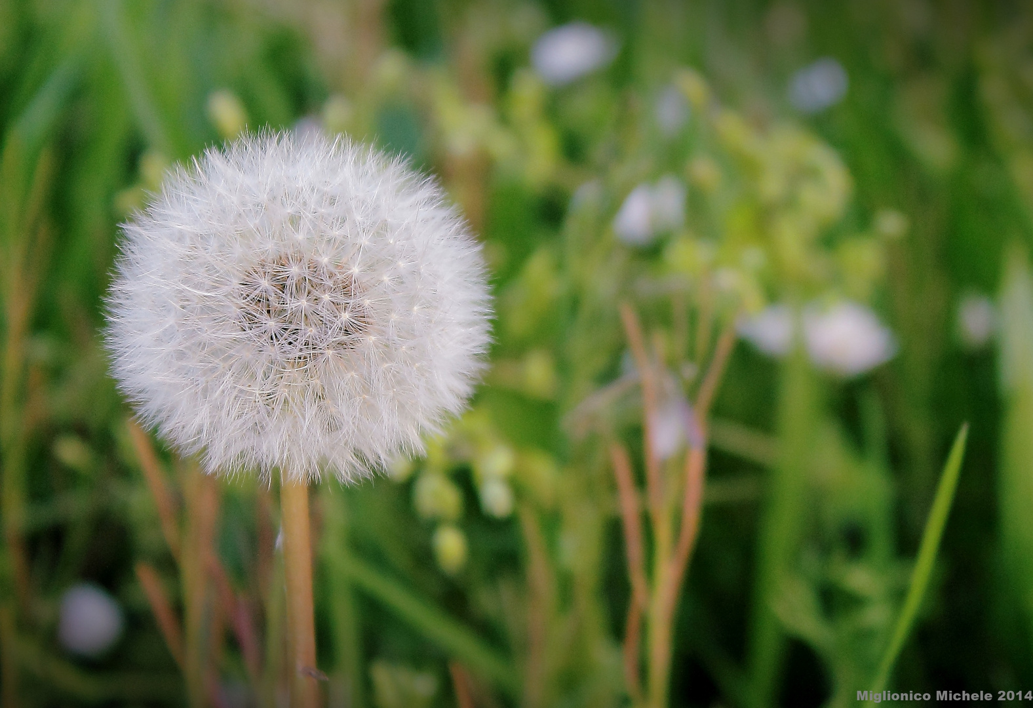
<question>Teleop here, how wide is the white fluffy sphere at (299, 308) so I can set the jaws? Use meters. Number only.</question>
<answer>0.045</answer>
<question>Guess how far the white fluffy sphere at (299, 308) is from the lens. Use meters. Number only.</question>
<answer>0.113</answer>
